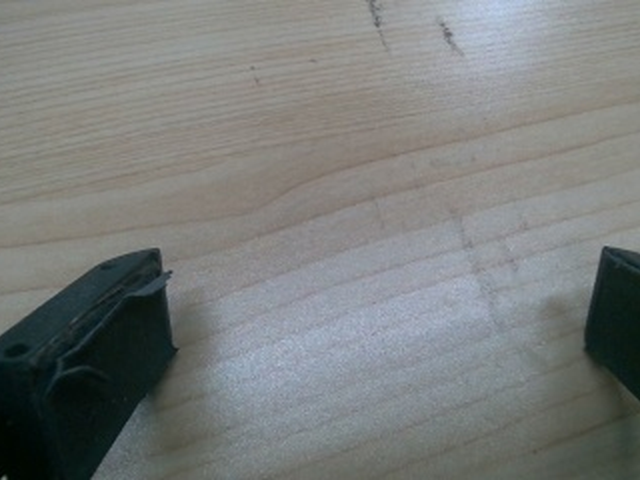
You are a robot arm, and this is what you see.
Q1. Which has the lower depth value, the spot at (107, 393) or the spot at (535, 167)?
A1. spot at (107, 393)

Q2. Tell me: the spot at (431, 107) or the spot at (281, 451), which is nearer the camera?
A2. spot at (281, 451)

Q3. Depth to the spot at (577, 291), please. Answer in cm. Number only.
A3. 10.7

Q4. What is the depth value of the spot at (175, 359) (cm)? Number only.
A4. 10.2

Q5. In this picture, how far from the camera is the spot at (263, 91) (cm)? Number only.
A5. 13.6

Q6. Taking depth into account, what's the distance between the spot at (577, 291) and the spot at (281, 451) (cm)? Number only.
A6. 8.1

